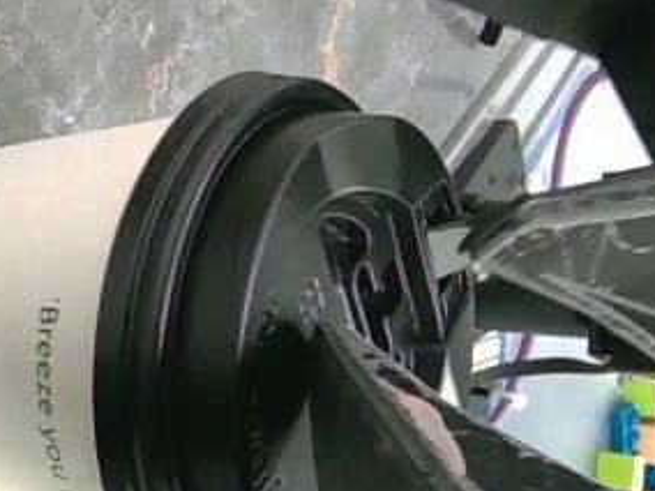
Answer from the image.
Which is nearer to the camera, would you say: point (397, 346) or point (206, 296)?
A) point (397, 346)
B) point (206, 296)
Answer: B
Which is nearer to the camera, would you say: point (77, 44) or point (365, 399)?
A) point (77, 44)
B) point (365, 399)
Answer: B
Which is nearer to the camera, would you say: point (473, 21) or point (307, 439)?
A) point (473, 21)
B) point (307, 439)
Answer: B
In this picture, how far from the camera is point (70, 157)?
A) 0.094 metres
B) 0.156 metres
Answer: B
How far is point (307, 439) from point (77, 44)?
A) 0.167 metres
B) 0.104 metres
Answer: A
